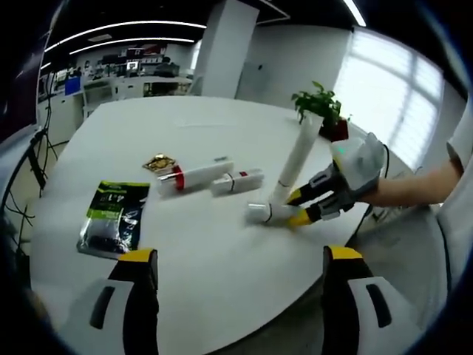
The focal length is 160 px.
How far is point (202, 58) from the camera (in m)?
2.245
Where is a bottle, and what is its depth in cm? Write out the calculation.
Pixel: (233, 183)
Opposite edges: (235, 172), (238, 192)
Span in the image = sqrt((238 - 235)^2 + (192 - 172)^2) = 20 px
Physical span: about 4.1 cm
Distance = focal length * physical span / span in the image = 160 * 4.1 / 20 = 32.8 cm
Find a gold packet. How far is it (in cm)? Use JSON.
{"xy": [161, 163], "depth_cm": 33.2}
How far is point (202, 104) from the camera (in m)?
0.830
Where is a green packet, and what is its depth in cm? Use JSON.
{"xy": [111, 228], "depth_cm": 17.3}
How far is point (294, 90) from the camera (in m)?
2.453
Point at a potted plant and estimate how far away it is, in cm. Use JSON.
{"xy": [321, 103], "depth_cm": 82.4}
